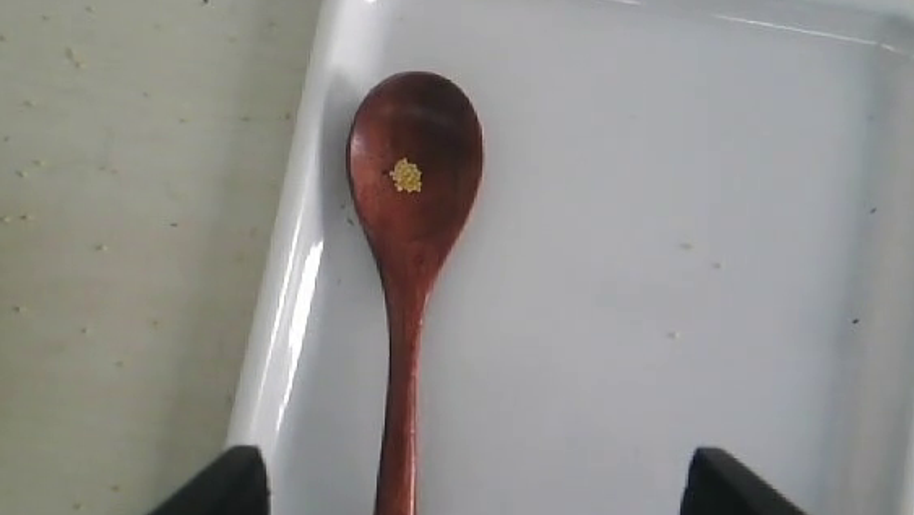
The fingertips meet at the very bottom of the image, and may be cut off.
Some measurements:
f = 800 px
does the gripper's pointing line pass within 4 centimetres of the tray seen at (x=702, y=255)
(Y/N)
N.
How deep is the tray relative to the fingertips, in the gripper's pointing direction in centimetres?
14.2
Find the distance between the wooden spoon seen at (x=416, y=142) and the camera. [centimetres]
25.1
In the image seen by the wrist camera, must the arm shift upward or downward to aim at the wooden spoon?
up
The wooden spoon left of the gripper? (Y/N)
Y.
